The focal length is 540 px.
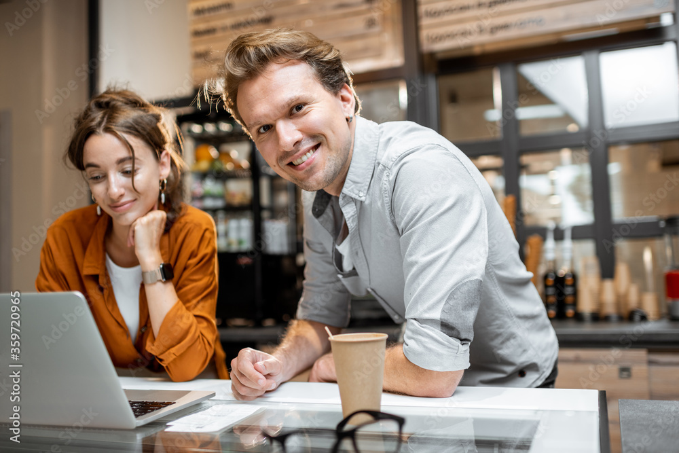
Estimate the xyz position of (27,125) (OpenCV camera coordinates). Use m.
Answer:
(-1.74, -0.56, 2.99)

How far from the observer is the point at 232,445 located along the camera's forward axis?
66 centimetres

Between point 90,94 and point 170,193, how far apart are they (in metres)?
1.97

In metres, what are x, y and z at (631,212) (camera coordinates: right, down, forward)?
(1.44, -0.07, 2.65)

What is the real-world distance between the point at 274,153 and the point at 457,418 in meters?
0.65

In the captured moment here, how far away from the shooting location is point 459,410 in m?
0.81

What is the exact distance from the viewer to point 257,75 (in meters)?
1.11

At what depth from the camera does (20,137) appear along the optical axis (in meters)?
3.01

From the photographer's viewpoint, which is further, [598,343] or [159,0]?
[159,0]

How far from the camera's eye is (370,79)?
286cm

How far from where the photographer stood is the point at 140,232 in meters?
1.34

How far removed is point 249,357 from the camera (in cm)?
101

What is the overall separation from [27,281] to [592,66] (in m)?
3.18

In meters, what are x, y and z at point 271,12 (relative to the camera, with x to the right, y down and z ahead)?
(-0.38, -1.19, 3.00)

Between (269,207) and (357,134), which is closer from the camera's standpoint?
(357,134)

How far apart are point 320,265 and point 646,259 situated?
1952 millimetres

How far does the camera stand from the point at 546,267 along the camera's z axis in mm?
2645

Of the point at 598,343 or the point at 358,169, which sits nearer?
the point at 358,169

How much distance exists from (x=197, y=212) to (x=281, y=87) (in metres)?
0.54

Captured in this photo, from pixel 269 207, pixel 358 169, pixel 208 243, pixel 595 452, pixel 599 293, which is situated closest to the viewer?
pixel 595 452

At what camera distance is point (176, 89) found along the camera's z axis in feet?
10.3

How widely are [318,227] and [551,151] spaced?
6.15 ft

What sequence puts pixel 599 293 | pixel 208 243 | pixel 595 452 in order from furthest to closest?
pixel 599 293 > pixel 208 243 > pixel 595 452
